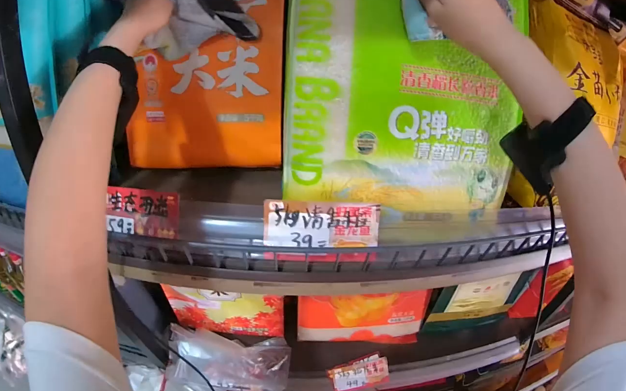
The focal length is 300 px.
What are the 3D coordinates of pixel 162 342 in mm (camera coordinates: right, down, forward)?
(-318, 331, 536)

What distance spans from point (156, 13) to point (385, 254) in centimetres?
36.5

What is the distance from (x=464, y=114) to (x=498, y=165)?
0.264 feet

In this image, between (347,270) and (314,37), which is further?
(347,270)

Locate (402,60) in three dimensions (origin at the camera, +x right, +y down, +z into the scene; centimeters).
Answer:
(8.9, -12.9, 26.1)

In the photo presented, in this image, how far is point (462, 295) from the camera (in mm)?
565

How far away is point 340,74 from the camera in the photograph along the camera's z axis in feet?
0.884

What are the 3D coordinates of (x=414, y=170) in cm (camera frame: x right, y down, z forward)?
(10.9, -2.5, 30.8)

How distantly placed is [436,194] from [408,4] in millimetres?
205

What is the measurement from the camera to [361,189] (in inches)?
12.49

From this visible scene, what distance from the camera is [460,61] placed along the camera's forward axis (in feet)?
0.851

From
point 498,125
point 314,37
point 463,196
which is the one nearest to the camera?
point 314,37

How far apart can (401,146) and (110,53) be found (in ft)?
0.974

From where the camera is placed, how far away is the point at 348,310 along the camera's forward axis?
22.73 inches

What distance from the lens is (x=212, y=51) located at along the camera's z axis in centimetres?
34.8

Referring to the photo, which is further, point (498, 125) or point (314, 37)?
point (498, 125)

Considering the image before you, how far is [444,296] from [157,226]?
21.62 inches

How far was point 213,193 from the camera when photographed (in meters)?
0.407

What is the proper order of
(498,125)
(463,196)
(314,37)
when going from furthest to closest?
1. (463,196)
2. (498,125)
3. (314,37)

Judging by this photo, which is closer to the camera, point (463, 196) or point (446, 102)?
point (446, 102)

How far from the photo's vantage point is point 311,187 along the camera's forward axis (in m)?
0.317

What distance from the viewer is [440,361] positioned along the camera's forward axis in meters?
0.679

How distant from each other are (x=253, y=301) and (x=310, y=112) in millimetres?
411
